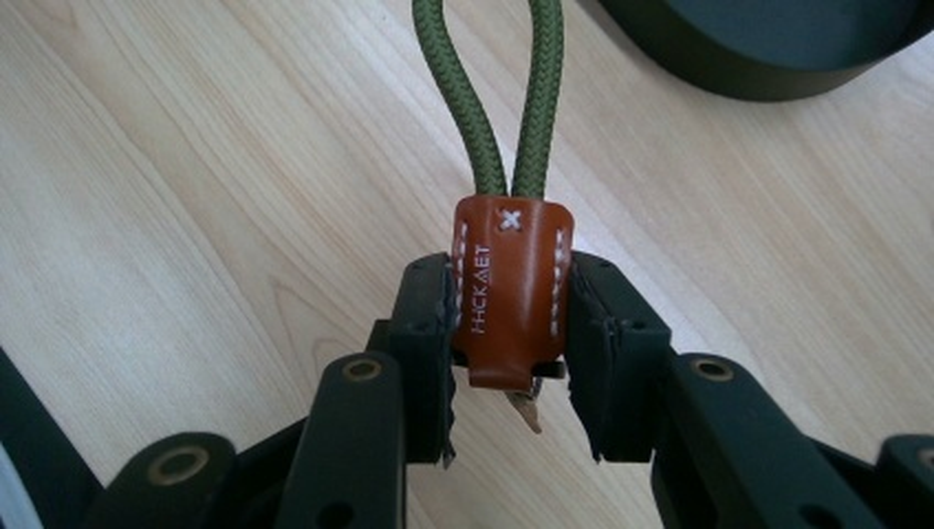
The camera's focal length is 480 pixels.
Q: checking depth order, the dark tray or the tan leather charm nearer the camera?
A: tan leather charm
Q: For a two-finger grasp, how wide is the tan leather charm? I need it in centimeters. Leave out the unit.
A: 2.1
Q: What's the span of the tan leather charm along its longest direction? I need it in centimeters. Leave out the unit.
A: 3.7
